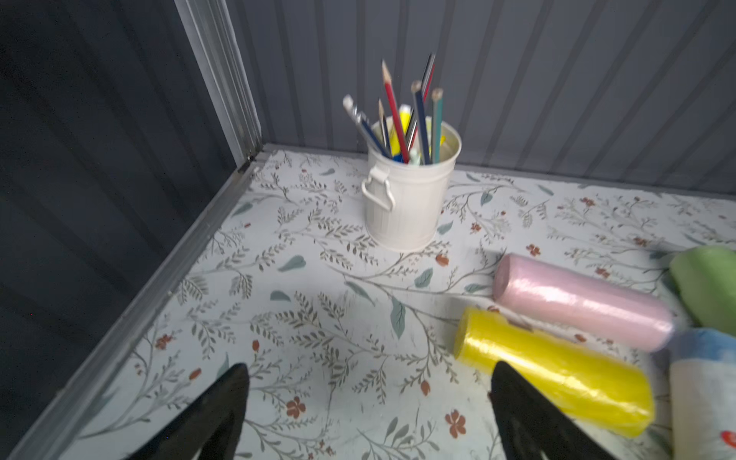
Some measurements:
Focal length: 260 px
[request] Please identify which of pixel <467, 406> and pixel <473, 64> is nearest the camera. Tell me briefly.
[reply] Pixel <467, 406>, I think.
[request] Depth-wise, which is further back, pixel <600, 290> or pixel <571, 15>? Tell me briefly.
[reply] Pixel <571, 15> lies farther out.
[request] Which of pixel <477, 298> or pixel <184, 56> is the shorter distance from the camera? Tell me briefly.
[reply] The nearer one is pixel <477, 298>.
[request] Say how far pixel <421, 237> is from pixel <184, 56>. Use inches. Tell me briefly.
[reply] Straight line: 15.1 inches.
